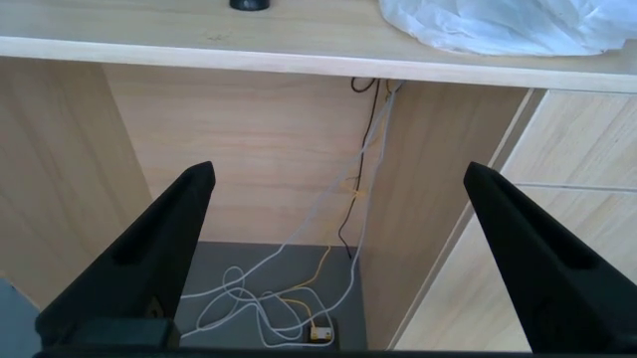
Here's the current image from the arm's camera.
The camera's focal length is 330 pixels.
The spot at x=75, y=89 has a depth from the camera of 30 inches.
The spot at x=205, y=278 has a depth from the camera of 49 inches.
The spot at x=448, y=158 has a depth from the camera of 23 inches.
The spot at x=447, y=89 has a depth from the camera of 23 inches.
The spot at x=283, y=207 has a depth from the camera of 49 inches.
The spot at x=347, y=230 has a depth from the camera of 51 inches.
